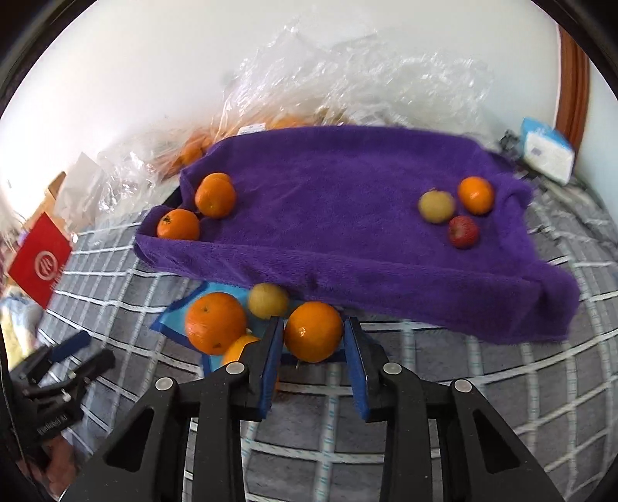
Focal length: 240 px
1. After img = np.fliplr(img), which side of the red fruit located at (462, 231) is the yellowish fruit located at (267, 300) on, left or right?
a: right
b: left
a
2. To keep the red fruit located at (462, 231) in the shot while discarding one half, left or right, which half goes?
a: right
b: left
b
